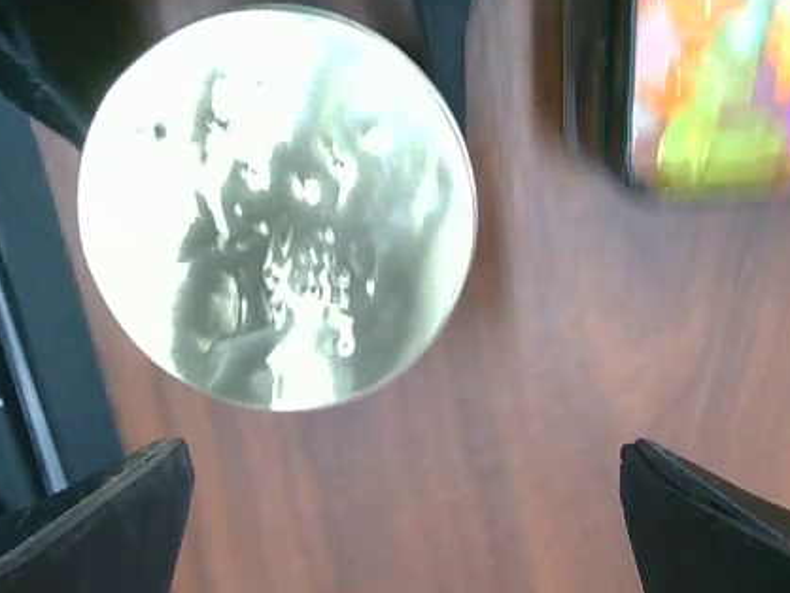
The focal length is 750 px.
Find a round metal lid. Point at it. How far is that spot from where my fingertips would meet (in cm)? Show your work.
Where the fingertips would meet: pixel (401, 454), depth ≈ 14.9 cm
Round metal lid: pixel (276, 193), depth ≈ 15.1 cm
Forward = object depth - fingertip depth = 15.1 - 14.9 = 0.2 cm
Right of the fingertips ≈ -2.5 cm
Down from the fingertips ≈ -5.3 cm
Straight-line distance = √(forward² + right² + down²) = √(0.2² + (-2.5)² + (-5.3)²) = 5.9 cm
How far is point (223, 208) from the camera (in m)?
0.152
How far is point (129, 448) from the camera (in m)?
0.247
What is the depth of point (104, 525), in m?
0.108
